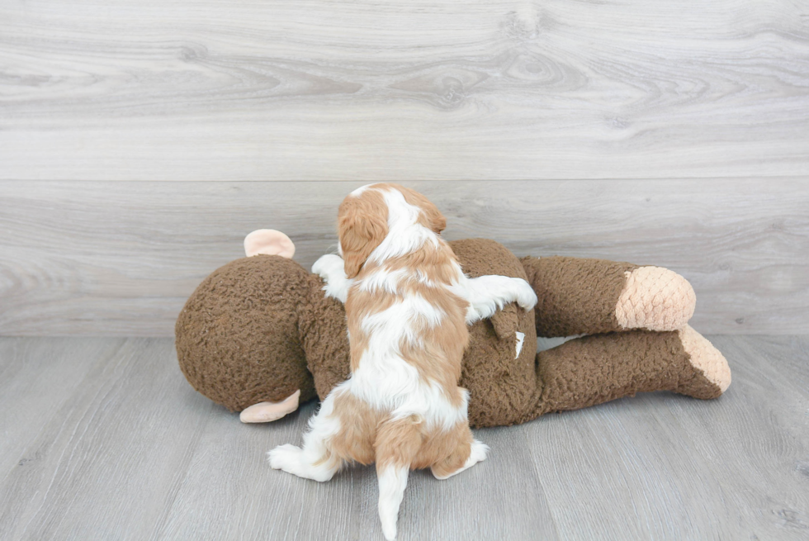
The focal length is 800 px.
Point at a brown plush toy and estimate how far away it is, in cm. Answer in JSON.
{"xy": [505, 374], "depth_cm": 86.4}
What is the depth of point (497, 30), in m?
0.925
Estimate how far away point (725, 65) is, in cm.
94.4
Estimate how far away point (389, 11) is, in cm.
92.1
